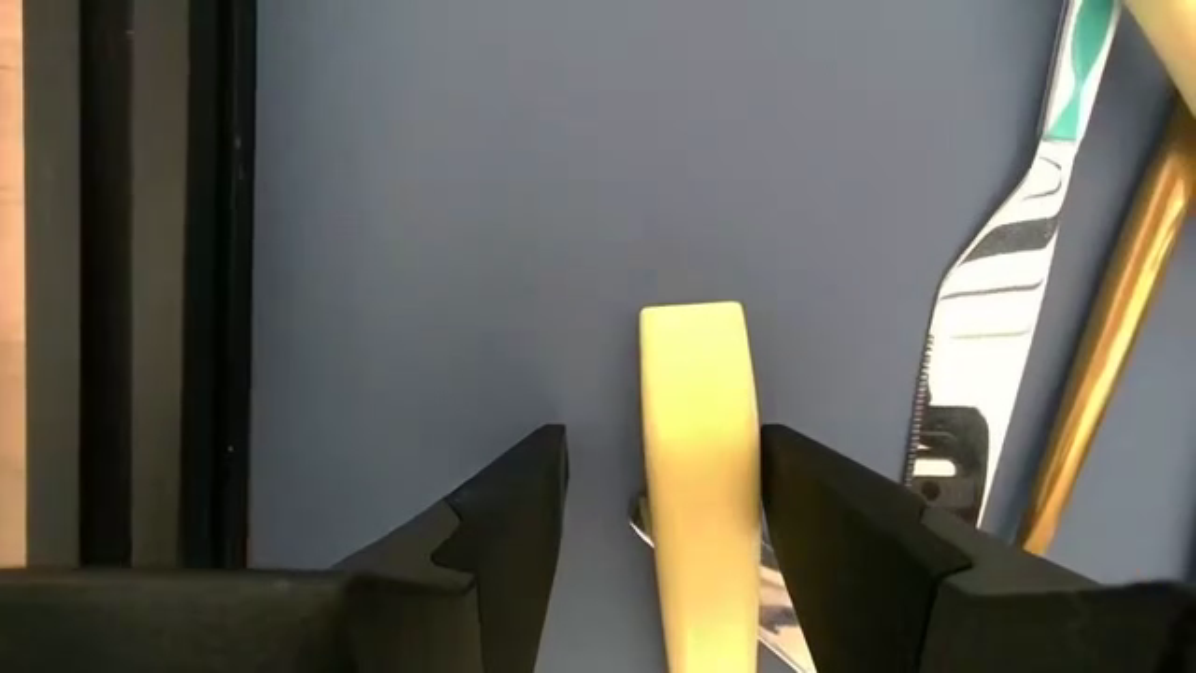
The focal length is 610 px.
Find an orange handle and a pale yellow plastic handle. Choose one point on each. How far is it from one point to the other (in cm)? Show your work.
Orange handle: pixel (1107, 318), depth ≈ 11.6 cm
Pale yellow plastic handle: pixel (701, 468), depth ≈ 9.9 cm
Difference in the image plane ≈ 8.6 cm
Depth difference = 11.6 − 9.9 = 1.7 cm
Straight-line distance = √(difference in the image plane² + depth difference²) = √(8.6² + 1.7²) = 8.8 cm
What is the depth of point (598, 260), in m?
0.105
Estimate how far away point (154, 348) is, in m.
0.085
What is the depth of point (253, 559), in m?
0.102
